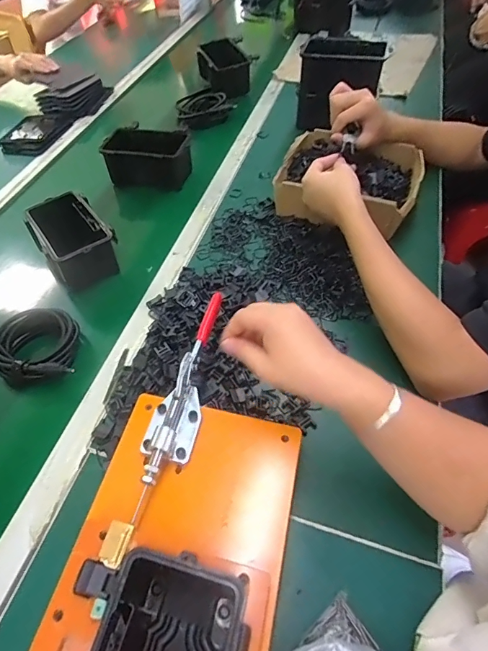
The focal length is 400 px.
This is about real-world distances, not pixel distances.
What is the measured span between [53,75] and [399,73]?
917 millimetres

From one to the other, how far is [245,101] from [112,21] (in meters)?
0.912

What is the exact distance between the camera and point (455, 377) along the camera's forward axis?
49.2 cm

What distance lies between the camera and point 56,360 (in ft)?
1.754

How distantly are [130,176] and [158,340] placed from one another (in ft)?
1.445

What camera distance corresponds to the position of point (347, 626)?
1.203 ft

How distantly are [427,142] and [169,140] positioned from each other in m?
0.537

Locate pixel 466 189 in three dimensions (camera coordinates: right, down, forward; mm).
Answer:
(617, -383, 1190)

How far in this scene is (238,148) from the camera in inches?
35.97

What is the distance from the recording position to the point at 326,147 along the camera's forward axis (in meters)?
0.800

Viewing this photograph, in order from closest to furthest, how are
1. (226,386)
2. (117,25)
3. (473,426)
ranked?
(473,426)
(226,386)
(117,25)

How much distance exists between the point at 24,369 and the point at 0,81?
3.701 feet

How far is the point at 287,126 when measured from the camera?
964 mm

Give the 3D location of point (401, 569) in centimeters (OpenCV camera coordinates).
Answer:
(15.4, 24.0, 41.0)

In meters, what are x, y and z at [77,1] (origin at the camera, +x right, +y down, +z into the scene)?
(-0.578, -1.121, 1.355)

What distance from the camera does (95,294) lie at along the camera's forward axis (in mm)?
668

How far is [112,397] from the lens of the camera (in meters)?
0.517

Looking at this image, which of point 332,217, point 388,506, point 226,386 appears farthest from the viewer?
point 332,217

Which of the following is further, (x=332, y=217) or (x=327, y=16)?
(x=327, y=16)

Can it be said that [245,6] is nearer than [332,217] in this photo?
No

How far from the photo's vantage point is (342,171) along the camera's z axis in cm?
61.0

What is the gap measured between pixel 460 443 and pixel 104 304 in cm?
54.4

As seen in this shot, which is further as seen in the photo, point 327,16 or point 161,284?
point 327,16
